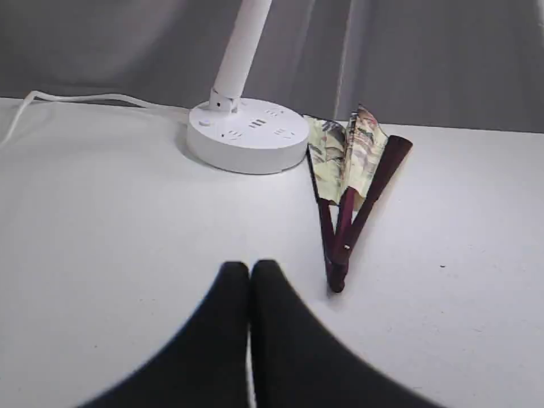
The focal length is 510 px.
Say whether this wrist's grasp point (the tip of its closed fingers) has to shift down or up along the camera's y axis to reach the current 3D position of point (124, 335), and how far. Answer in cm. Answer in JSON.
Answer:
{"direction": "down", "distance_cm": 6.5}

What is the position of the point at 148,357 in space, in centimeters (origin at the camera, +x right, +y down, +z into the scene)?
(-7.9, 9.8, 33.0)

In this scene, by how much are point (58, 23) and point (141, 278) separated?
51.2cm

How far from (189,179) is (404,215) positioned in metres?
0.22

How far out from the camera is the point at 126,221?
448 millimetres

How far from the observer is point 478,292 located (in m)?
0.43

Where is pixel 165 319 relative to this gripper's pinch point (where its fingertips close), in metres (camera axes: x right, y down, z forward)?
(-0.070, 0.058, 0.235)

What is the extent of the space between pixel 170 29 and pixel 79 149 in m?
0.29

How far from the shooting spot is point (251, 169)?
542 millimetres

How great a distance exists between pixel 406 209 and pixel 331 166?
0.10 m

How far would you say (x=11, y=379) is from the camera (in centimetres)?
30.4

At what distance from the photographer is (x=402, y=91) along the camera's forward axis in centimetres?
89.6

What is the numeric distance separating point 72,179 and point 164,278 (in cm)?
17.3

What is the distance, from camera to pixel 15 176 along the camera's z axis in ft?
1.60

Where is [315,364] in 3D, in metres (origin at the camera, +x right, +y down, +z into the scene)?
(0.006, 0.022, 0.074)

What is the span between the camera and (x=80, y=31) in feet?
2.42

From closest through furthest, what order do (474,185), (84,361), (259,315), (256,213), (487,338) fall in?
1. (259,315)
2. (84,361)
3. (487,338)
4. (256,213)
5. (474,185)

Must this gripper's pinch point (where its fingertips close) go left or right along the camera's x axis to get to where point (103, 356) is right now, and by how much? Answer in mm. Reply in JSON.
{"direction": "left", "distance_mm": 102}

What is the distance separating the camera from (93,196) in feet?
1.56

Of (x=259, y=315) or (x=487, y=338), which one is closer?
(x=259, y=315)

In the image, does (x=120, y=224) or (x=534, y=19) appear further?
(x=534, y=19)

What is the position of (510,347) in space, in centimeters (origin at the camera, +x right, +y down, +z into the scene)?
(16.8, 10.1, 38.1)

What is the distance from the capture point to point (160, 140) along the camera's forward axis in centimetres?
58.9

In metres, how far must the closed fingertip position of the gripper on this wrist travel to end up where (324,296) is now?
0.28

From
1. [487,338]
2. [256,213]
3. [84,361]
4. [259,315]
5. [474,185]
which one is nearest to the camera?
[259,315]

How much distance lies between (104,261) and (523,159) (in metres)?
0.52

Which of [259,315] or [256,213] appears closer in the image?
[259,315]
